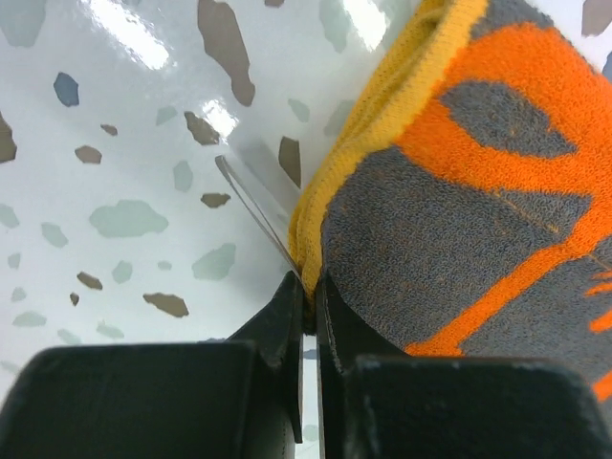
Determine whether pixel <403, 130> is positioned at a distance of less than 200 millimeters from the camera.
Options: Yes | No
Yes
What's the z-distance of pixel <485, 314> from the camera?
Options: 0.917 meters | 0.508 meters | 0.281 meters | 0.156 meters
0.156 meters
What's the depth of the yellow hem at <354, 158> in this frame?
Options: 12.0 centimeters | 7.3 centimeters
12.0 centimeters
